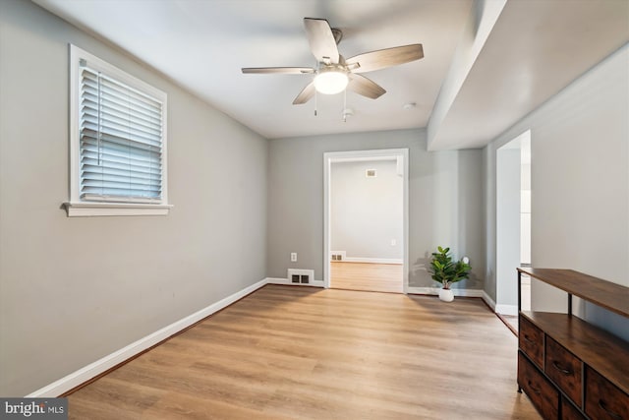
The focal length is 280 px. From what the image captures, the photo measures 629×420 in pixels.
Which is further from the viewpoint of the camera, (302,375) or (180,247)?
(180,247)

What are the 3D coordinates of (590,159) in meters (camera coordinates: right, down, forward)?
(1.66, -0.30, 1.68)

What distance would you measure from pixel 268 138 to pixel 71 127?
3.07 m

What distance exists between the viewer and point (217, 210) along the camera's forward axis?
345 centimetres

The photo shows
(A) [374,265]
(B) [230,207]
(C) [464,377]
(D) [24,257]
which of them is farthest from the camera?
(A) [374,265]

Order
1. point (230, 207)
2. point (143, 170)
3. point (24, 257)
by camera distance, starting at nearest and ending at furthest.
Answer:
point (24, 257) < point (143, 170) < point (230, 207)

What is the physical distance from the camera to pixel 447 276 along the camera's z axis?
3.79 m

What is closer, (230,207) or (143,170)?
(143,170)

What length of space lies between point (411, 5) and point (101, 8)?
188cm

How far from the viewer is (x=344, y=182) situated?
7086 mm

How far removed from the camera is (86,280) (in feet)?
6.49

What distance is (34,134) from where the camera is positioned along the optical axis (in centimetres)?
170

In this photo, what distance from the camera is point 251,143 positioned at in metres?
4.25

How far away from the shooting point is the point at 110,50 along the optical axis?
6.99ft

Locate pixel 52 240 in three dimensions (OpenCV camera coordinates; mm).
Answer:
(-1659, 193, 1774)

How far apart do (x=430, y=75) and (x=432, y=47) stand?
458 millimetres

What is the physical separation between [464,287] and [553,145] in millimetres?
2519

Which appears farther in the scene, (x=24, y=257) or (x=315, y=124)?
(x=315, y=124)

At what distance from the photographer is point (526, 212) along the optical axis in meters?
5.17

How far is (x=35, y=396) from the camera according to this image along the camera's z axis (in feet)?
5.51

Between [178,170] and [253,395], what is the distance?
6.99ft

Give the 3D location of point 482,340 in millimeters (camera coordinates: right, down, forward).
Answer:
(1567, 1222, 2619)

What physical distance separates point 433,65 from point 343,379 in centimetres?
260
